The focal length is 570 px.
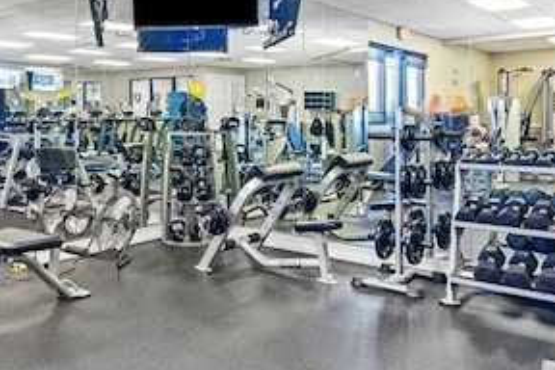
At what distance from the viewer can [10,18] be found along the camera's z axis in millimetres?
6056

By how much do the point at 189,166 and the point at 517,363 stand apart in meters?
3.22

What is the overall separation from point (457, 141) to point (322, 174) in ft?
4.85

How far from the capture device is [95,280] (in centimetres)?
430

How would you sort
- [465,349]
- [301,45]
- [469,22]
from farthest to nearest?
[301,45], [469,22], [465,349]

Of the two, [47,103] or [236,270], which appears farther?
[47,103]

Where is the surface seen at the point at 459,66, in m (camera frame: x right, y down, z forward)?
(1.57, -1.09, 5.46)

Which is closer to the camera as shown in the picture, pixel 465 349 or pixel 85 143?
pixel 465 349

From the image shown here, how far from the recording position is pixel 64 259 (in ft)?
15.9

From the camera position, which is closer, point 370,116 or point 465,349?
point 465,349

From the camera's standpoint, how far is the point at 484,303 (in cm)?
436

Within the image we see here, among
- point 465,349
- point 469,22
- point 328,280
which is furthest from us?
point 469,22

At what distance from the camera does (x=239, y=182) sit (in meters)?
6.36

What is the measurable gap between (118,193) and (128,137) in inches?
62.2

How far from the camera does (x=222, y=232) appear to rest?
4922 millimetres

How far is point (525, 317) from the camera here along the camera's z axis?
4126 mm

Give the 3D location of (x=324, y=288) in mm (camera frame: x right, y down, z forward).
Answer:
(305, 751, 4530)

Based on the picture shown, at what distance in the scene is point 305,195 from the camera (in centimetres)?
543

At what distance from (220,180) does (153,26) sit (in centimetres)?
192

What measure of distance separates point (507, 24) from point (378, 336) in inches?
140

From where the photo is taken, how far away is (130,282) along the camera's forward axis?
4.31 meters

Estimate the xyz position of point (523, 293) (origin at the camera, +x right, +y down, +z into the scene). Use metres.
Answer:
(1.43, 0.63, 3.96)

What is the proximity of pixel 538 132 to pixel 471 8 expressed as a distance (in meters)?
1.80
